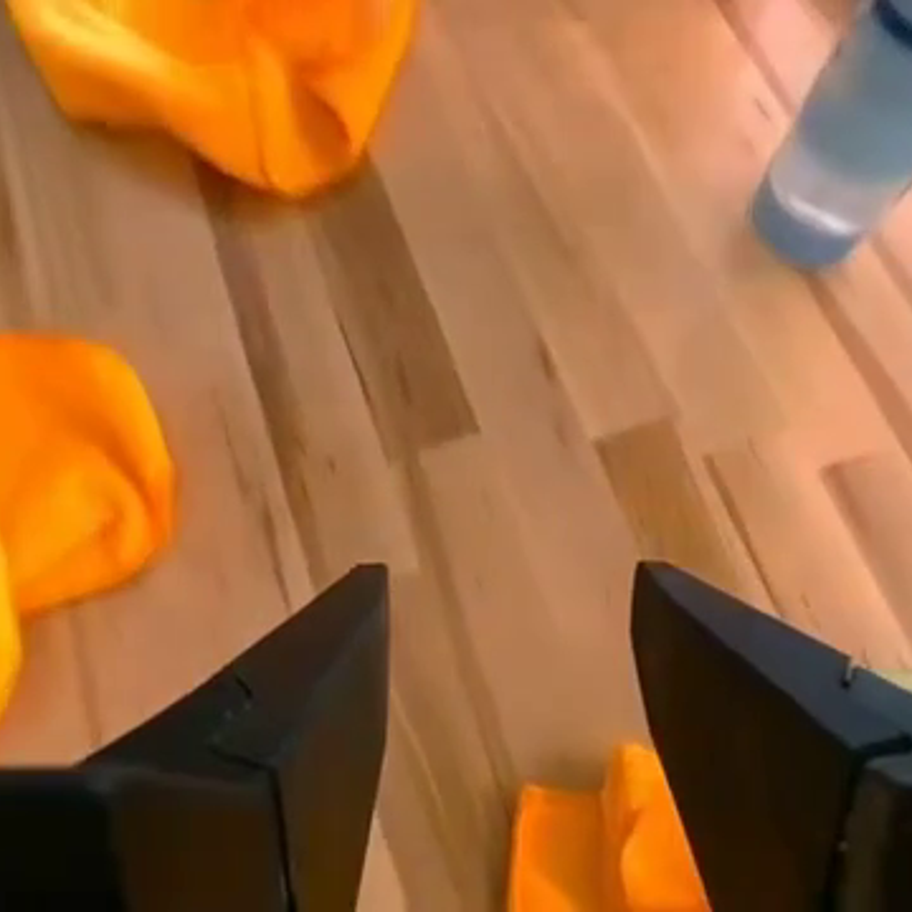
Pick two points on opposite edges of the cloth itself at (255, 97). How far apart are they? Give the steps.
True span ~ 16.6 cm
Endpoints: (54, 97), (386, 97)
Span in pixels = 386 - 54 = 332 px
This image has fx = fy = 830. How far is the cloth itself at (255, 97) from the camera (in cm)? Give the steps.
Depth = focal length * true span / span in pixels = 830 * 16.6 / 332 = 41.5 cm
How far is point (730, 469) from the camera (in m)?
0.361
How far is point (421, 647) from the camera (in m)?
0.324
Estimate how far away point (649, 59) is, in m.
0.456
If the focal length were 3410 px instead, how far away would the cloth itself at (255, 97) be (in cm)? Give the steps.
Depth = focal length * true span / span in pixels = 3410 * 16.6 / 332 = 170.5 cm
